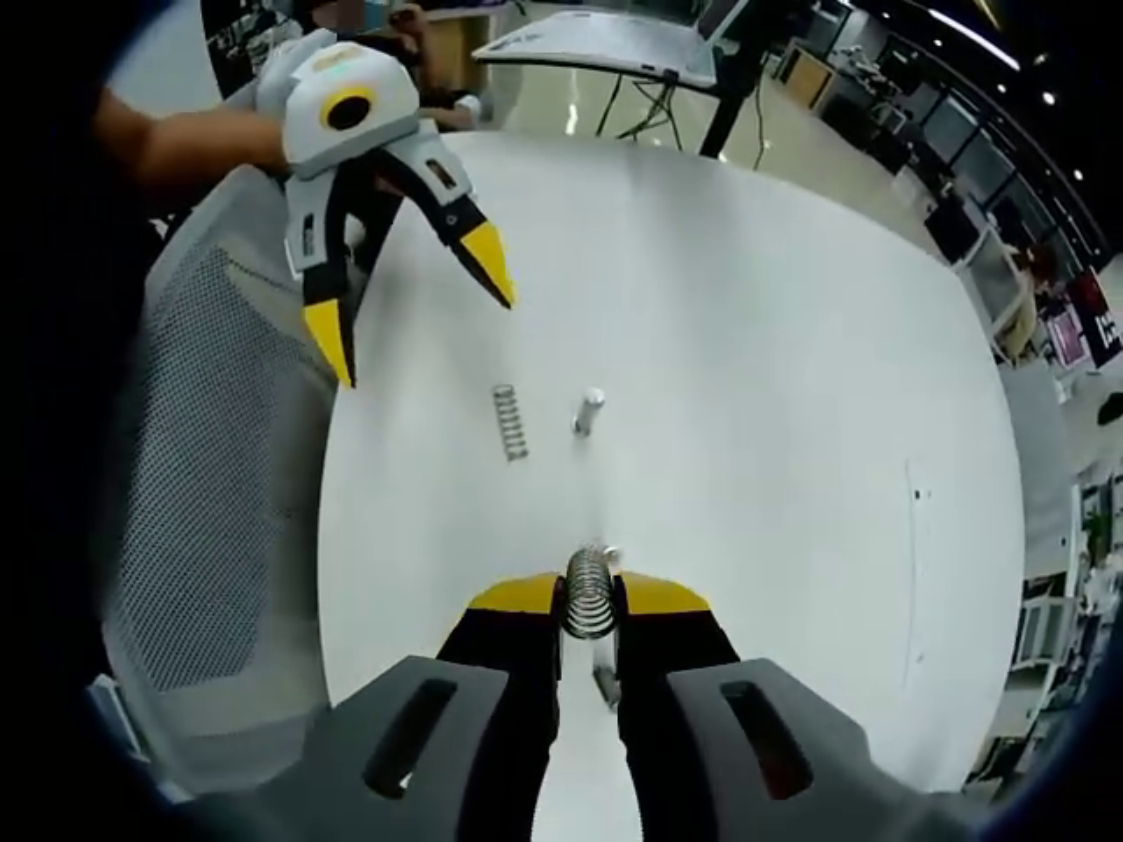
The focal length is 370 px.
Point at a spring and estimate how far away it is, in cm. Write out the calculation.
Pixel: (513, 437)
Opposite edges: (501, 384), (517, 458)
Apparent span = sqrt((517 - 501)^2 + (458 - 384)^2) = 76 px
Physical span ≈ 5.6 cm
Distance = focal length * physical span / apparent span = 370 * 5.6 / 76 = 27.3 cm
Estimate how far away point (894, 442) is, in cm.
30.2
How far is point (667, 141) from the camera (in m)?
1.403
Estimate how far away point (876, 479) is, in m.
0.283
